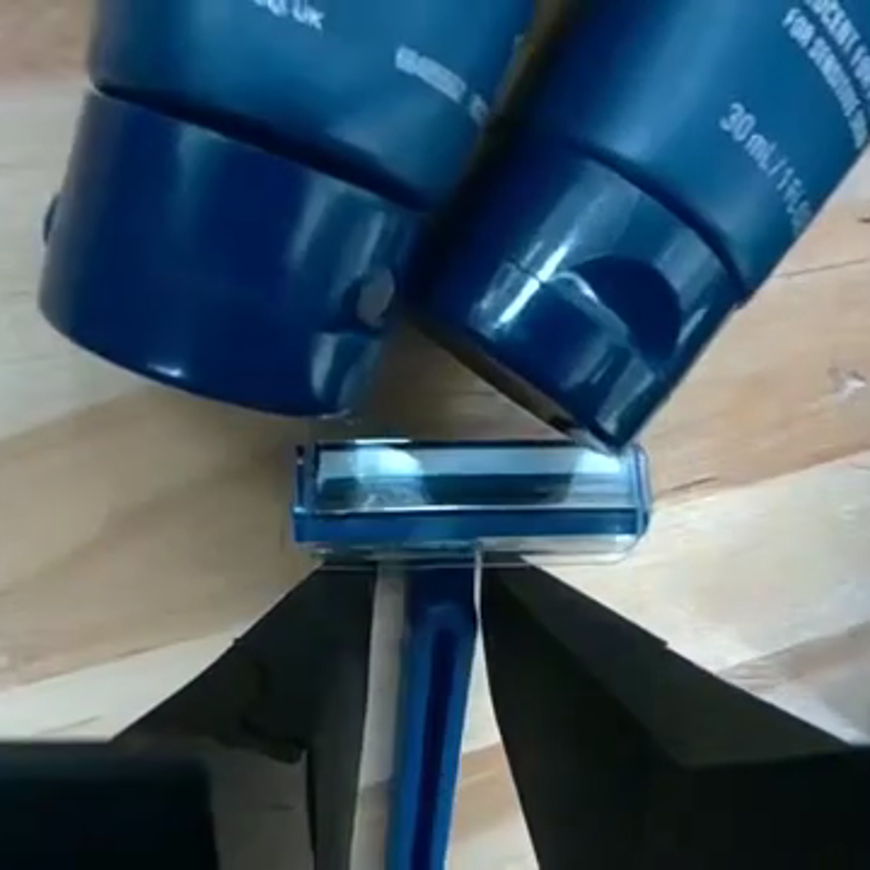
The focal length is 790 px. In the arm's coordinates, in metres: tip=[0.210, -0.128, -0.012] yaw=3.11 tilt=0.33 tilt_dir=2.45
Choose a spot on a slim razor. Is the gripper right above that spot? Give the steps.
Slim razor: at (462, 520)
Going straight down, the gripper lands at: (424, 579)
Error right in the picture ≈ -0.003 m
Error up in the picture ≈ 0.023 m
Picture right, in the arm's axes = (cos(yaw), sin(yaw)) = (cos(3.11), sin(3.11)) = (-1.000, 0.032)
Picture up, in the arm's axes = (-sin(yaw), cos(yaw)) = (-0.032, -1.000)
Move = error right × picture right + error up × picture up = -0.003 × (-1.000, 0.032) + 0.023 × (-0.032, -1.000) = (0.002, -0.023) m
Goal = tip + move = (0.210, -0.128) + (0.002, -0.023) = (0.212, -0.151) m
Distance to move = √(0.002² + (-0.023)²) = 0.023 m
Lined up (within 0.02 m)? 0.023 ≥ 0.02, so no
